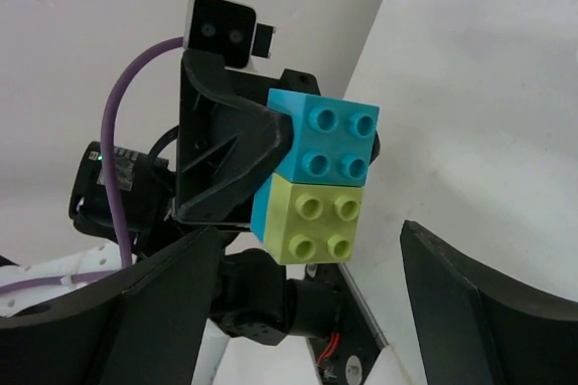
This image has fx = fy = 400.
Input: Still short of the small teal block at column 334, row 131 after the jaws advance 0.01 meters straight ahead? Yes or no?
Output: yes
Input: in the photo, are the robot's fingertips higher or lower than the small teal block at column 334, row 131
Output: In the photo, the robot's fingertips appear lower than the small teal block at column 334, row 131.
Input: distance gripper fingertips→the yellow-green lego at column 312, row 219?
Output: It's 7 millimeters.
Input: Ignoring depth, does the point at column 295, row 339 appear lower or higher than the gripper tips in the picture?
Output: In the picture, the point at column 295, row 339 appears lower than the gripper tips.
